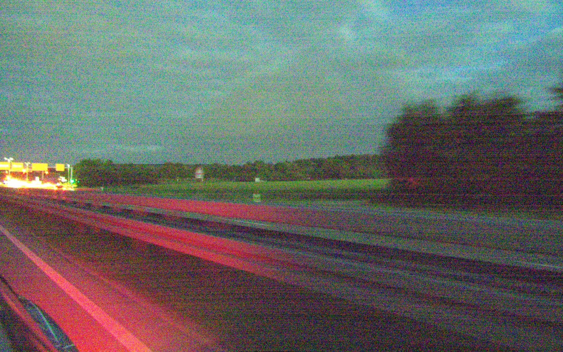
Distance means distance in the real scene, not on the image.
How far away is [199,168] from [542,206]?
76.9 ft

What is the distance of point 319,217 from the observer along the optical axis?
1680 cm

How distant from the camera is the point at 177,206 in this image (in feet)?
74.7

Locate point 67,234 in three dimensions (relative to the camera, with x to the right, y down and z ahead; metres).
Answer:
(-6.07, 1.68, 8.50)

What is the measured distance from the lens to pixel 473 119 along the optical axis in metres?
17.0

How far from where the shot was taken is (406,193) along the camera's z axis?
63.7ft

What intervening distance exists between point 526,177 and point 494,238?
8.93 metres

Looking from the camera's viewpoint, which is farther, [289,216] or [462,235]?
[289,216]

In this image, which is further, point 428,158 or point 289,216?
point 428,158

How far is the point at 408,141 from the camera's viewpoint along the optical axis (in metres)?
18.4

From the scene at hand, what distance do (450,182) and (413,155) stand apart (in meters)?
3.03

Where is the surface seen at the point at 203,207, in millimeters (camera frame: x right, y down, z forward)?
(-5843, 2469, 23071)

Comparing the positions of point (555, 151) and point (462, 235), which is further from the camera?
point (555, 151)

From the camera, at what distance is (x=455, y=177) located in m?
17.3

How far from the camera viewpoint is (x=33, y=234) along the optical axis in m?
8.24

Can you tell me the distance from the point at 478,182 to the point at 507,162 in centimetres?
165

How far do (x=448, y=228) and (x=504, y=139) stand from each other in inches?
277

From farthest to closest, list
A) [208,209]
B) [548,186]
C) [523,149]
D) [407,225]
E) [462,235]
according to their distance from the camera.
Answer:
[208,209]
[523,149]
[548,186]
[407,225]
[462,235]

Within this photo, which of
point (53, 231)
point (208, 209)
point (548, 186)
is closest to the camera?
point (53, 231)

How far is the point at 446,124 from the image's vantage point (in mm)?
17034

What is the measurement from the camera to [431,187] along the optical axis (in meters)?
17.9

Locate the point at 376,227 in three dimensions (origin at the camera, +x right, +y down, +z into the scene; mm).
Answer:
(4192, 2126, 12292)

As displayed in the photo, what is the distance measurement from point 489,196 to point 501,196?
0.67m
